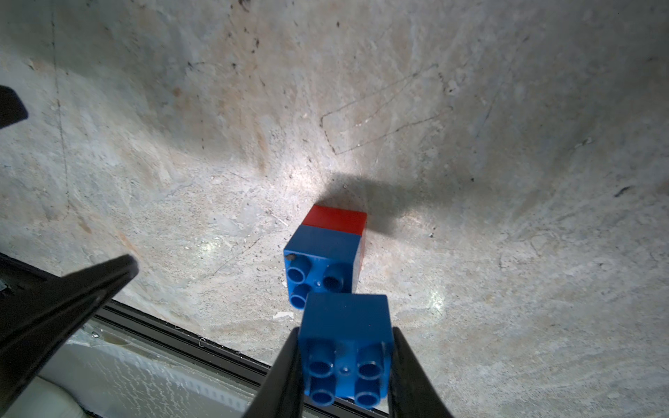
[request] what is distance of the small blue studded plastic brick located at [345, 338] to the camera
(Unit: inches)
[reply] approximately 3.1 in
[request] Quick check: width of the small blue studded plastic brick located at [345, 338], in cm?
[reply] approximately 3.2 cm
